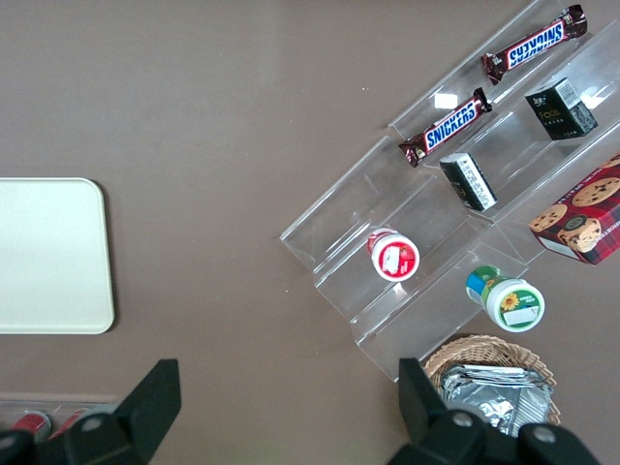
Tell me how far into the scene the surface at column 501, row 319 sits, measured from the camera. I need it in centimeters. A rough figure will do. 38 cm
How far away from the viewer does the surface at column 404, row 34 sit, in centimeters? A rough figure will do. 57 cm
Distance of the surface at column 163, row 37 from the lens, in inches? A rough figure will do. 23 in
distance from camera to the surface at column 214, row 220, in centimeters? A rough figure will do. 62 cm
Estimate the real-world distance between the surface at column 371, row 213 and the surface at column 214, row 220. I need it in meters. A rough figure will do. 0.25 m
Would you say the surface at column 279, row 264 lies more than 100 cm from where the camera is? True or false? false
